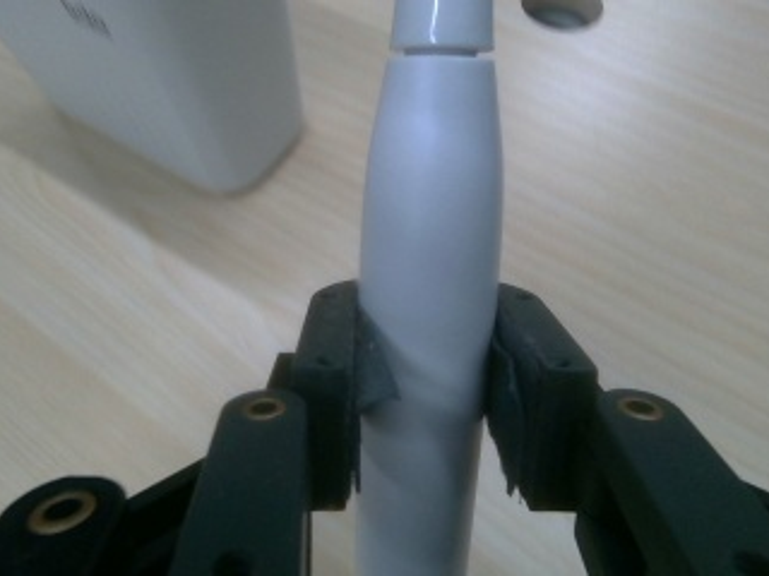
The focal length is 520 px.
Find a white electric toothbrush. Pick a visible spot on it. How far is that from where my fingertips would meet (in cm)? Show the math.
Where the fingertips would meet: pixel (412, 318), depth ≈ 11.2 cm
White electric toothbrush: pixel (433, 181), depth ≈ 8.0 cm
Ahead = object depth - fingertip depth = 8.0 - 11.2 = -3.2 cm
Right of the fingertips ≈ 0.1 cm
Down from the fingertips ≈ -2.3 cm
Total distance = sqrt(ahead^2 + right^2 + down^2) = sqrt((-3.2)^2 + 0.1^2 + (-2.3)^2) = 3.9 cm
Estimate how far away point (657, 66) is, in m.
0.302
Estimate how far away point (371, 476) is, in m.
0.097
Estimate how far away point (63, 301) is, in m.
0.237
